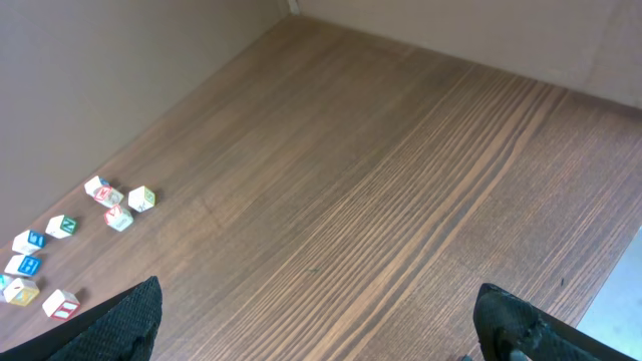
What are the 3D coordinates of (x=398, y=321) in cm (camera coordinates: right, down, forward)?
(9.1, 15.8, 36.3)

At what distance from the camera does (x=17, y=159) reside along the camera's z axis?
599mm

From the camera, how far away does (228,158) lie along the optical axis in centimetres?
59.4

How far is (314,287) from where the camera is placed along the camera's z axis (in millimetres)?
412

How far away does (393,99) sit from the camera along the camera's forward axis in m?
0.56

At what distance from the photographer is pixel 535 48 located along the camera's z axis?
0.47m

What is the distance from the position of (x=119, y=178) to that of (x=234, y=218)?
1.024 ft

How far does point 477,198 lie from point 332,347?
25.7cm

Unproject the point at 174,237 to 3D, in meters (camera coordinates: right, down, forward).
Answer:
(-0.234, 0.093, 0.527)

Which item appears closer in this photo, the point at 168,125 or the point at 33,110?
the point at 33,110

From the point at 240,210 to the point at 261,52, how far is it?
1.402ft

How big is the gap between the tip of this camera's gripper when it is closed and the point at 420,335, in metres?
0.31

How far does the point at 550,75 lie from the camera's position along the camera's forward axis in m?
0.48

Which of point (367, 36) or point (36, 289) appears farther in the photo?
point (367, 36)

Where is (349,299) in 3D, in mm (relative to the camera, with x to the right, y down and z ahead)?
(38, 144, 392)

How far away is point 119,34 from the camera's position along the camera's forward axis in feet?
2.00

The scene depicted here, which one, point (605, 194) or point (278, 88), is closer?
point (605, 194)

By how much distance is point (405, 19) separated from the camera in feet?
1.99

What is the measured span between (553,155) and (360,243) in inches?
10.81

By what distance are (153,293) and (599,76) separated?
0.58 meters

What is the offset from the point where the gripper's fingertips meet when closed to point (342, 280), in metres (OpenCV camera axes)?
(0.031, 0.090, 0.312)

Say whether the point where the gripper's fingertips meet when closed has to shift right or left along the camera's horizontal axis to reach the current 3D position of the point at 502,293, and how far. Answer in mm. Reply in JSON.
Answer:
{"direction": "right", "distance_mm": 47}

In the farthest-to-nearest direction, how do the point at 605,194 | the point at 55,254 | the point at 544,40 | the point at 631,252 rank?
the point at 55,254, the point at 544,40, the point at 605,194, the point at 631,252

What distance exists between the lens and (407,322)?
360 mm

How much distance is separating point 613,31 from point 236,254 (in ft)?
1.87

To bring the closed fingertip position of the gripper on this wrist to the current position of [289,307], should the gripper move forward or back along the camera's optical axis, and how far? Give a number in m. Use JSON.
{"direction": "forward", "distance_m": 0.312}

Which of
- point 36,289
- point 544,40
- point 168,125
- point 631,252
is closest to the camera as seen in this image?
point 631,252
